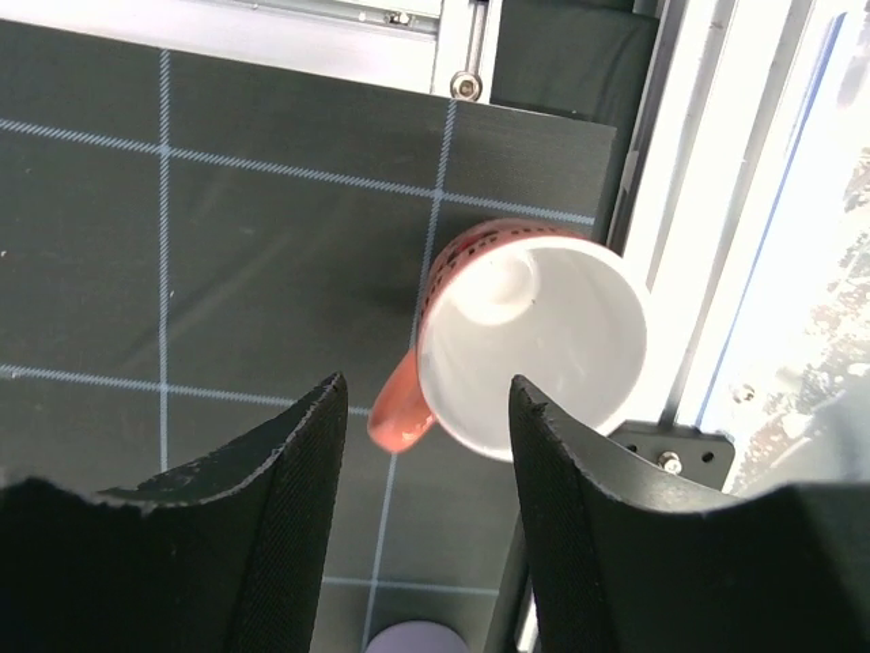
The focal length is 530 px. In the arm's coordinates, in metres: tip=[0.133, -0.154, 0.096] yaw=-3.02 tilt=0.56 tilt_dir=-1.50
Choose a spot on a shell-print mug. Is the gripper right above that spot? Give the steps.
Shell-print mug: at (530, 299)
Spot straight below the gripper: (426, 384)
Error right in the picture ≈ 0.046 m
Error up in the picture ≈ 0.001 m
Picture right, in the arm's axes = (cos(yaw), sin(yaw)) = (cos(-3.02), sin(-3.02)) = (-0.993, -0.121)
Picture up, in the arm's axes = (-sin(yaw), cos(yaw)) = (0.121, -0.993)
Move = error right × picture right + error up × picture up = 0.046 × (-0.993, -0.121) + 0.001 × (0.121, -0.993) = (-0.046, -0.007) m
New position = tip + move = (0.133, -0.154) + (-0.046, -0.007) = (0.087, -0.161) m
Distance to move = √((-0.046)² + (-0.007)²) = 0.047 m
Lined up (within 0.02 m)? 0.047 ≥ 0.02, so no
